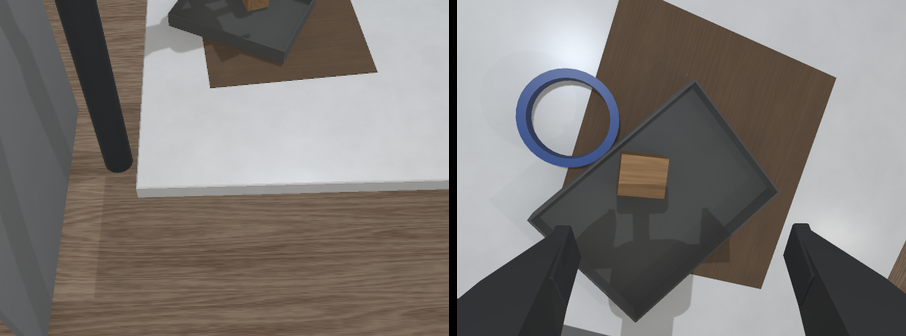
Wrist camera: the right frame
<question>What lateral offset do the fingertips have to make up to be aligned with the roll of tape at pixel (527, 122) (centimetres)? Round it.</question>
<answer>14cm to the left to line up with the roll of tape at pixel (527, 122).</answer>
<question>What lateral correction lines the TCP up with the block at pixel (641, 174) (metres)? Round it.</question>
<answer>Around 0.04m to the left.</answer>
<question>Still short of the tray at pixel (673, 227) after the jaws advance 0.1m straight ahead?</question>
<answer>yep</answer>
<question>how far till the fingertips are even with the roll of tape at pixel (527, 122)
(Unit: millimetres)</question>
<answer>Approximately 179mm.</answer>
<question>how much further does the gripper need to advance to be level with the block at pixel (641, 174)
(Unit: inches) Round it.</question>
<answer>Roughly 6in ahead of the tips.</answer>
